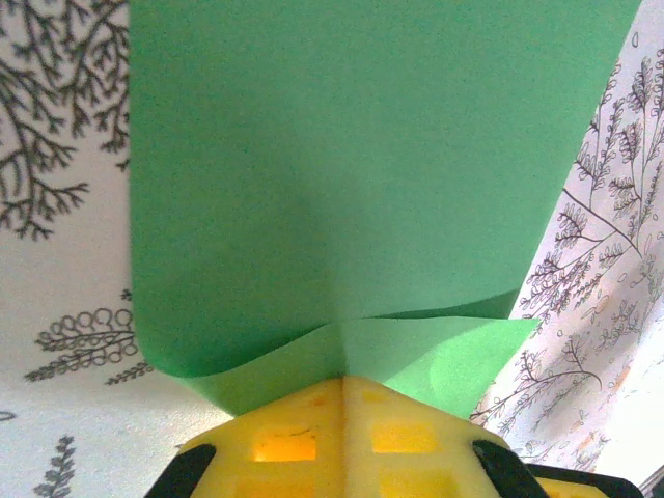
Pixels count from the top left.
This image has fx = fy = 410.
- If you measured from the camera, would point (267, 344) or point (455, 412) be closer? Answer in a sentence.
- The nearer to the camera, of point (267, 344) and point (455, 412), is point (267, 344).
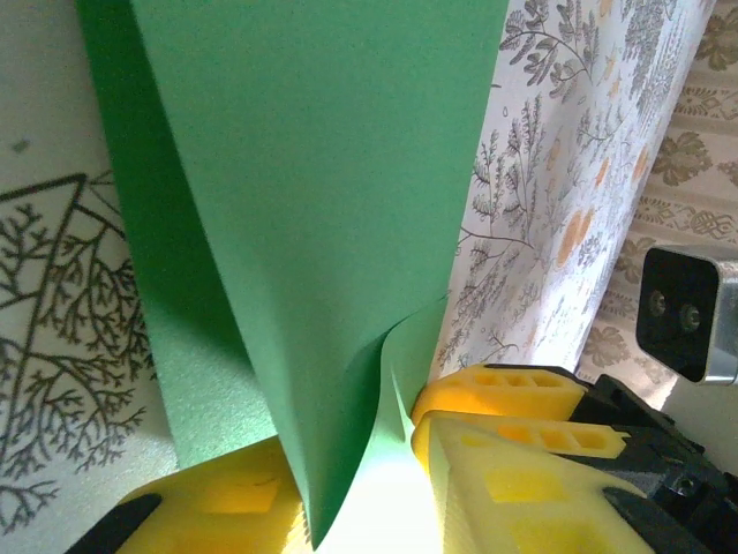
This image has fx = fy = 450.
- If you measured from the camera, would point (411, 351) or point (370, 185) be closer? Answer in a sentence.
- The nearer to the camera, of point (411, 351) and point (370, 185), is point (370, 185).
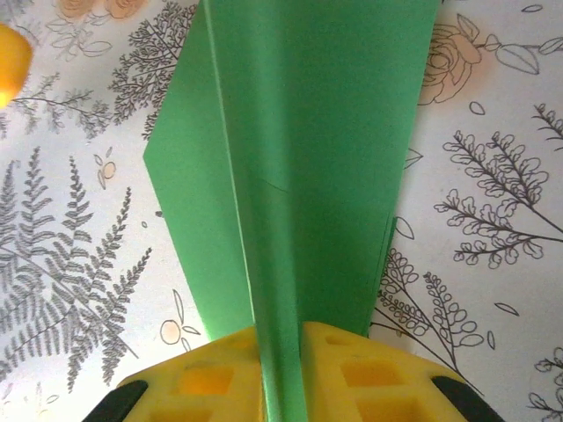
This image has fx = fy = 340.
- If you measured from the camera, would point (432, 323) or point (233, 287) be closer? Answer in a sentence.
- The nearer to the camera, of point (432, 323) and point (233, 287), is point (432, 323).
